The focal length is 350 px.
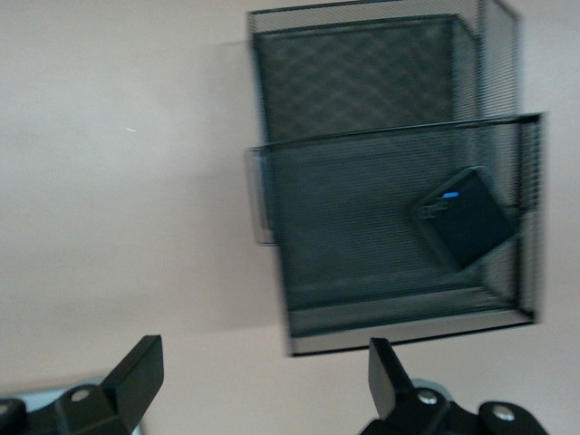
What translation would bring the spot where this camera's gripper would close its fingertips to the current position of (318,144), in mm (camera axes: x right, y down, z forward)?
(34, -126, 148)

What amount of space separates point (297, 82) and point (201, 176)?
0.548 ft

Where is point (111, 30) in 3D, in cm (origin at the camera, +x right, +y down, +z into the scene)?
(-21.3, -22.3, 41.0)

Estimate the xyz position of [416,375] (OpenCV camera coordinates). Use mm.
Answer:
(182, 230, 512)

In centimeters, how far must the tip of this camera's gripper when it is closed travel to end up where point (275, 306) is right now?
32.4

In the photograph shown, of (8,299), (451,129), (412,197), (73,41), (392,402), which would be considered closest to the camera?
(392,402)

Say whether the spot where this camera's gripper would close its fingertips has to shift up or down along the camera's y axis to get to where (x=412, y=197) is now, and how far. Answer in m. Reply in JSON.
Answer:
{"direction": "up", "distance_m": 0.081}

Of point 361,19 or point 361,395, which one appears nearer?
point 361,19

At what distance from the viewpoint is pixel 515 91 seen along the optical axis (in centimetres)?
33.1

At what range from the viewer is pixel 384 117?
440 mm

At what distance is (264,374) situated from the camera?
49.9 centimetres

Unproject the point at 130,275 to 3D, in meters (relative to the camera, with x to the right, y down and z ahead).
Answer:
(-0.214, 0.076, 0.464)

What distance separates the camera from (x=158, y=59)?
1.372 feet

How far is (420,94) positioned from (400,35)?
75mm

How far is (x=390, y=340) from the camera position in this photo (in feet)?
1.093

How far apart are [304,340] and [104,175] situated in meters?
0.318

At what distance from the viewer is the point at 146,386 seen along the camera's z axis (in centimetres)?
13.3

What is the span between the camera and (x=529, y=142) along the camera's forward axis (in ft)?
1.043

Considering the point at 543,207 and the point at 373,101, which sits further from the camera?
the point at 543,207

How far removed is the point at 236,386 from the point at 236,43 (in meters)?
0.459

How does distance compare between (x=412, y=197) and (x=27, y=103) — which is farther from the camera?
(x=27, y=103)

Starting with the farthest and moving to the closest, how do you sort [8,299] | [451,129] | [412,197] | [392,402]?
[8,299] > [412,197] > [451,129] > [392,402]

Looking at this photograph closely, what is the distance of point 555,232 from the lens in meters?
0.483

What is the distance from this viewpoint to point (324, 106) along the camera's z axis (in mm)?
434

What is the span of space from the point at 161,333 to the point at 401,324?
32.1 centimetres

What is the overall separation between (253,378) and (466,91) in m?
0.474

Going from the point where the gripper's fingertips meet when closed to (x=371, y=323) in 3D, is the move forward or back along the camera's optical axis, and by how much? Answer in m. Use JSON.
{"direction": "forward", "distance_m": 0.194}
